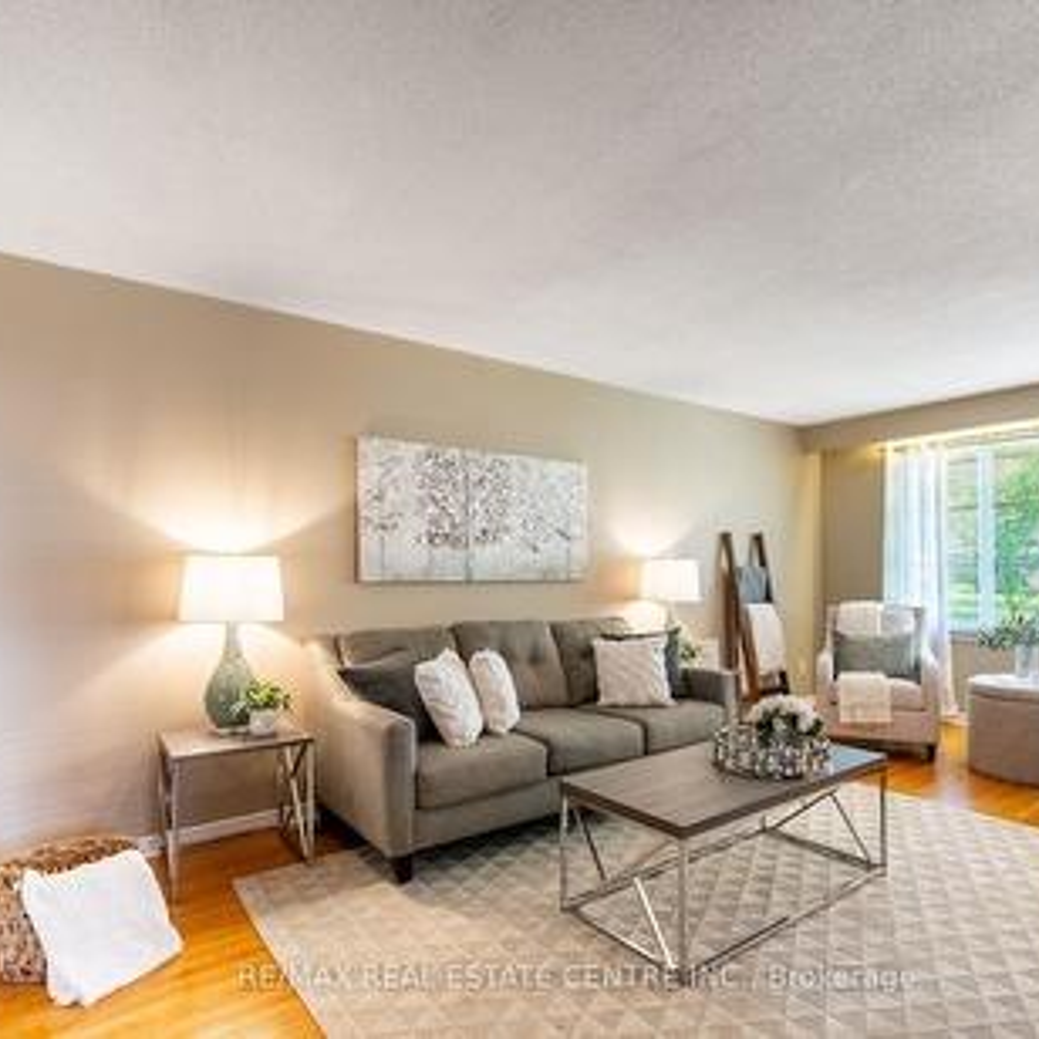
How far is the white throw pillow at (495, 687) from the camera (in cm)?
313.4
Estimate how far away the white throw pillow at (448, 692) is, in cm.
290.2
